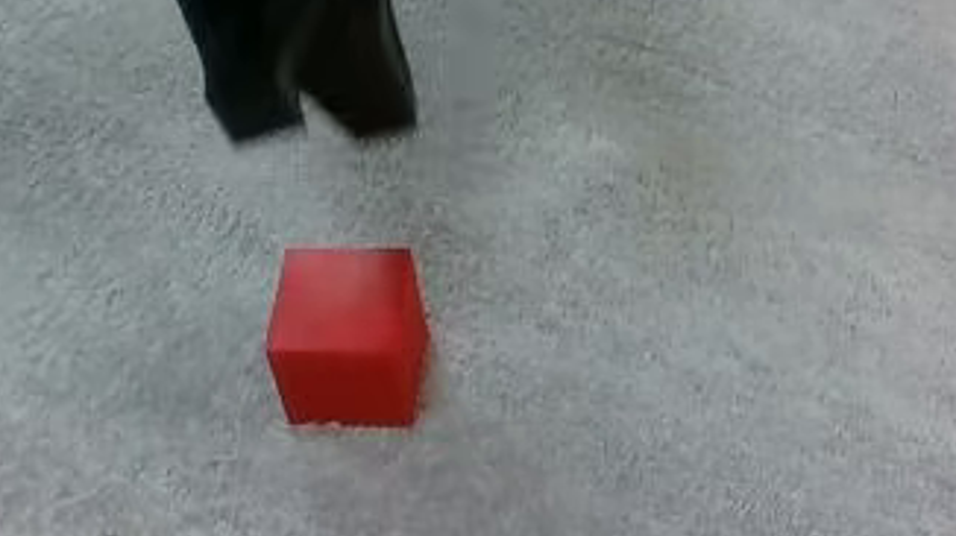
> Set the gripper width for the red cube: how wide is it? Answer in a sentence.
That'd be about 4.8 centimeters.
> Camera distance of the red cube? Tell me briefly.
About 51.4 centimeters.
